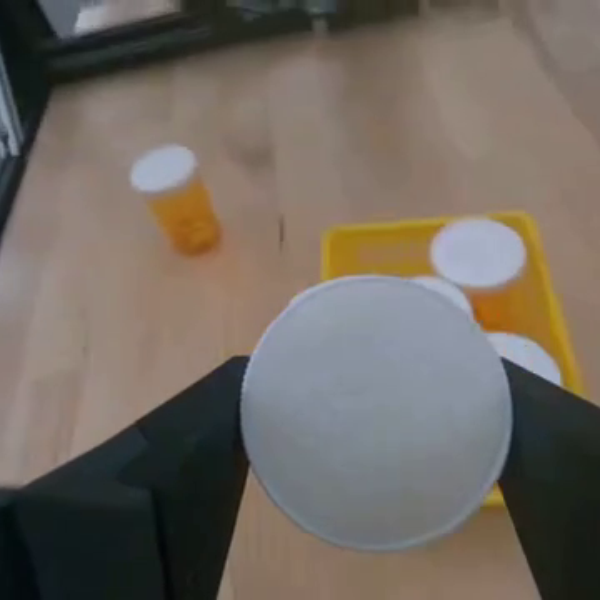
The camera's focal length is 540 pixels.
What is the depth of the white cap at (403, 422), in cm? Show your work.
Physical size ≈ 4.6 cm
Opposite edges: (263, 333), (495, 481)
Size in pixels = √((495 − 263)² + (481 − 333)²) = 275 px
Distance = focal length × physical size ÷ size in pixels = 540 × 4.6 ÷ 275 = 9.0 cm
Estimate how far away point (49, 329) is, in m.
0.367
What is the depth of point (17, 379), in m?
0.346
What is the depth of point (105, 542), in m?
0.048
